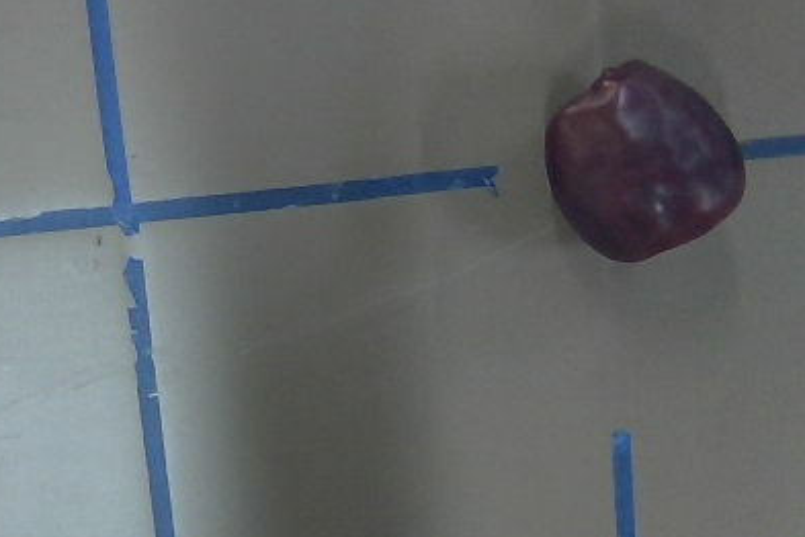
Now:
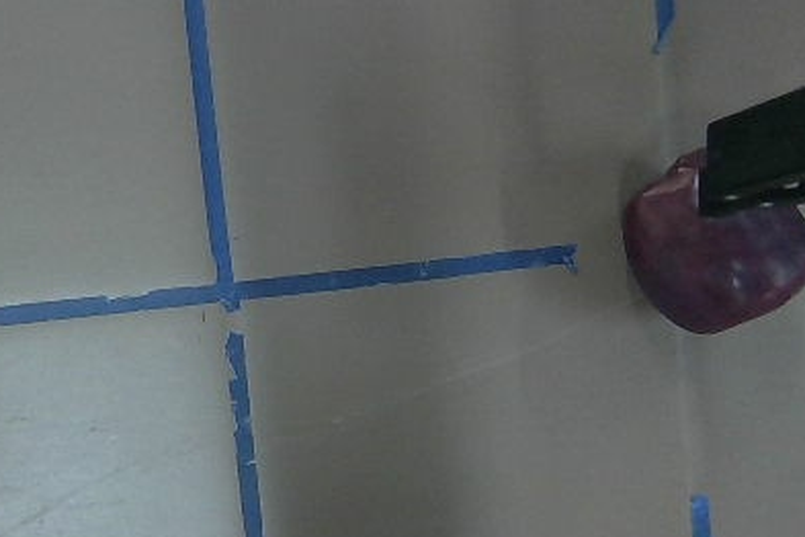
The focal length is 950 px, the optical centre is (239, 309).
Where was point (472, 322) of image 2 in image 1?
[386, 248]
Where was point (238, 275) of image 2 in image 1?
[136, 196]
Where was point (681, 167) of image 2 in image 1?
[606, 80]
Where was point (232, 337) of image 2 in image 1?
[131, 262]
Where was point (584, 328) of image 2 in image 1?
[505, 255]
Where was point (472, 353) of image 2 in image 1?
[386, 281]
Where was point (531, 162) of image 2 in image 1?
[452, 76]
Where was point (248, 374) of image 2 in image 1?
[149, 301]
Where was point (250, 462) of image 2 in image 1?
[152, 394]
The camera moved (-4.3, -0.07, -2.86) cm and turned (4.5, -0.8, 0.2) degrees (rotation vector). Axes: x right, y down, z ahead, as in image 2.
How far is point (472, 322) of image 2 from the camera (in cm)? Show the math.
In image 1: (386, 248)
Lens distortion: small
With the camera's turn undone = (386, 248) rotated by (-4.5, 0.8, -0.2) degrees = (399, 322)
Shift in x = 399 − 472 = -73 px
Pixels from centre = 399 − 239 = 160 px
Depth = (focal length × move right − pixels from centre × move ahead) ÷ shift = (950 × (-4.3) − 160 × (-2.86)) ÷ (-73) = (-4085 − (-457.6)) ÷ (-73) = -3627.4 ÷ (-73) = 49.7 cm
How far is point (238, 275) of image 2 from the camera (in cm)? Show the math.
In image 1: (136, 196)
Lens distortion: small
With the camera's turn undone = (136, 196) rotated by (-4.5, 0.8, -0.2) degrees = (150, 272)
Shift in x = 150 − 238 = -88 px
Pixels from centre = 150 − 239 = -89 px
Depth = (focal length × move right − pixels from centre × move ahead) ÷ shift = (950 × (-4.3) − (-89) × (-2.86)) ÷ (-88) = (-4085 − 254.54) ÷ (-88) = -4339.54 ÷ (-88) = 49.3 cm
